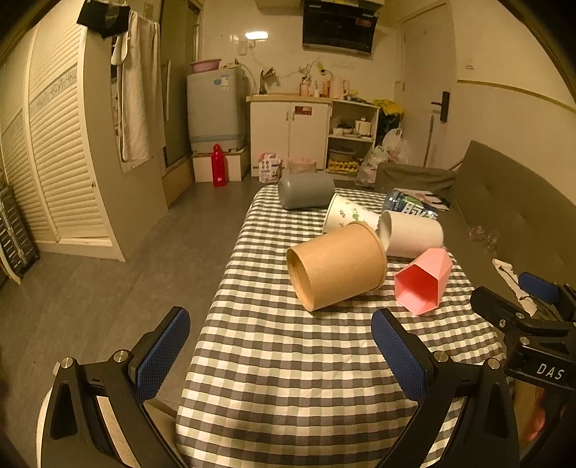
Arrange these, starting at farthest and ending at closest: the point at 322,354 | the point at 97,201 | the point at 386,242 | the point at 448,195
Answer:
the point at 448,195 → the point at 97,201 → the point at 386,242 → the point at 322,354

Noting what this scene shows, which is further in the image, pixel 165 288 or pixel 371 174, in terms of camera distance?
pixel 371 174

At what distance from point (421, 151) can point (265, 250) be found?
1884 millimetres

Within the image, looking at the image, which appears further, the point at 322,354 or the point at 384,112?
the point at 384,112

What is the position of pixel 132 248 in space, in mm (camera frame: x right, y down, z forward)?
(-870, 14, 1101)

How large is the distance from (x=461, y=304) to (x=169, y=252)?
1.250 m

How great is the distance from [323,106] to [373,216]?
179.3cm

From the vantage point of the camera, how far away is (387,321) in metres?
0.089

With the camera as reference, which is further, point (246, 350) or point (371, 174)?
point (371, 174)

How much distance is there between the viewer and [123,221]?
100.6 cm

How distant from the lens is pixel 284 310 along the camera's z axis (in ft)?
0.797

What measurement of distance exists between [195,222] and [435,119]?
199.6 centimetres

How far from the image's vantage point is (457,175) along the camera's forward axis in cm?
100.1

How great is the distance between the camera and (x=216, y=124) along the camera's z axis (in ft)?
5.465

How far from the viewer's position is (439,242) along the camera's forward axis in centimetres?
27.5

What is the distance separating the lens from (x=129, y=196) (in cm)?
103.8

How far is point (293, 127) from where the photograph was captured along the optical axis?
1.777m

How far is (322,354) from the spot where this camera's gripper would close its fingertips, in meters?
0.106

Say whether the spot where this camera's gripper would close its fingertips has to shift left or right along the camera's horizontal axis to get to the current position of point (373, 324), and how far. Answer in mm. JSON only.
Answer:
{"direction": "right", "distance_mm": 49}

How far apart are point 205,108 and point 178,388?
1964mm

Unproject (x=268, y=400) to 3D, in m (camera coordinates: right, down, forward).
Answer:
(-0.010, 0.132, 0.158)

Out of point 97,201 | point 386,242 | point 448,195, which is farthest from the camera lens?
point 448,195

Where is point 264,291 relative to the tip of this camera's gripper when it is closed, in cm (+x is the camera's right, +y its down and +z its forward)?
(-1.8, 2.0, 13.5)

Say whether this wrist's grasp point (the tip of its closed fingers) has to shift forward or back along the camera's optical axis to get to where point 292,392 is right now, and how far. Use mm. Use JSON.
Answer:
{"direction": "forward", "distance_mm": 34}

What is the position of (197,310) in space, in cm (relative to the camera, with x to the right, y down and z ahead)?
(-33.6, 26.0, 83.3)

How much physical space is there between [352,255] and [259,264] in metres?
0.139

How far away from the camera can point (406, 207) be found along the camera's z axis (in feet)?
1.178
